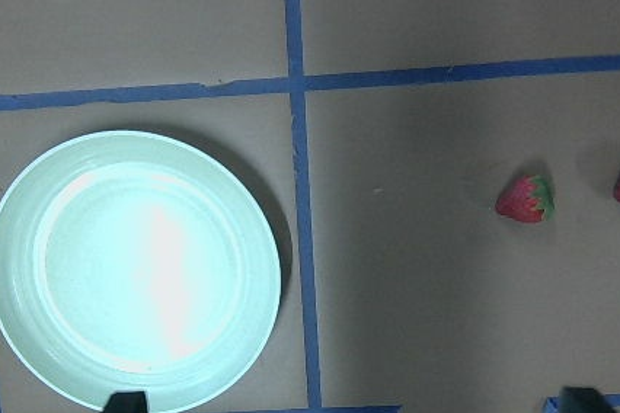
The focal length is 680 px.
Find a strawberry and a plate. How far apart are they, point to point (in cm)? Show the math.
Strawberry: at (526, 201), depth ≈ 42.8 cm
Plate: at (134, 272), depth ≈ 46.9 cm
Offset in the image plane ≈ 26.0 cm
Depth offset = 46.9 − 42.8 = 4.1 cm
Total distance = √(offset in the image plane² + depth offset²) = √(26.0² + 4.1²) = 26.3 cm
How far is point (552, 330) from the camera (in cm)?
47.8
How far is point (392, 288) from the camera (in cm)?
47.3
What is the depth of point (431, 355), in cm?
48.4
